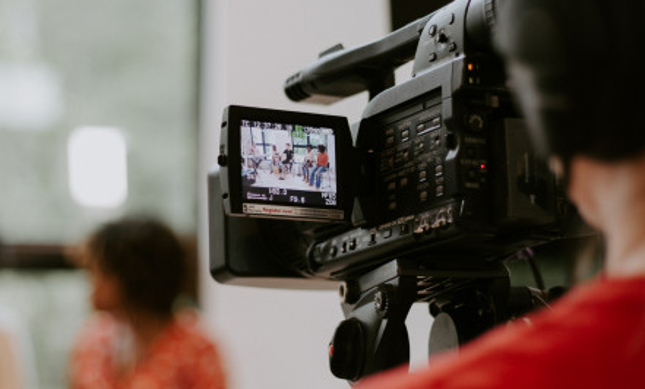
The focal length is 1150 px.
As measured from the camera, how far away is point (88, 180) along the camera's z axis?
4010mm

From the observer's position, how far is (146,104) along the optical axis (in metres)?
4.10

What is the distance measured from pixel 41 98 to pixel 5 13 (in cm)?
31

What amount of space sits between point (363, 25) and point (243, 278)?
4.91ft

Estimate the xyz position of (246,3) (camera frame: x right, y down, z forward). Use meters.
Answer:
(-0.24, -0.59, 3.56)

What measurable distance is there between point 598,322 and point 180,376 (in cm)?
246

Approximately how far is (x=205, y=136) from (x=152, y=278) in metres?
1.17

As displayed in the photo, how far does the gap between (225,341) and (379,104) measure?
2606mm

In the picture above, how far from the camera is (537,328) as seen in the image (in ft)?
1.74

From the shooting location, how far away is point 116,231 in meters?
3.02

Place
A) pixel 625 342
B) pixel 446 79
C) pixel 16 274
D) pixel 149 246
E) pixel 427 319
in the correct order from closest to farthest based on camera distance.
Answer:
1. pixel 625 342
2. pixel 446 79
3. pixel 427 319
4. pixel 149 246
5. pixel 16 274

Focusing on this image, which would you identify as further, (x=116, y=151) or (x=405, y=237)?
(x=116, y=151)

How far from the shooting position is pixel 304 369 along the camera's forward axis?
10.6 ft

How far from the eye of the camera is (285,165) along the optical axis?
4.20 ft

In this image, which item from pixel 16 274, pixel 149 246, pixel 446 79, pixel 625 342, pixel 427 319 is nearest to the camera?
pixel 625 342

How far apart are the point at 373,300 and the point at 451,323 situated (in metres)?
0.09

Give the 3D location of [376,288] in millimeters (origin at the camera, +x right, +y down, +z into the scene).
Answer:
(59, 104, 1262)

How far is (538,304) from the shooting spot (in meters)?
1.24

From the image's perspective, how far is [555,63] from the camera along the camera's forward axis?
0.59m

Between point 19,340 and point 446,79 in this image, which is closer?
point 446,79

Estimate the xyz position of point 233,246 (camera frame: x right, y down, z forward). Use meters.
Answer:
(-0.11, 0.07, 1.45)

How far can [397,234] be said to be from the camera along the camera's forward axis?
47.5 inches

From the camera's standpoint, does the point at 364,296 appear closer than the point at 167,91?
Yes
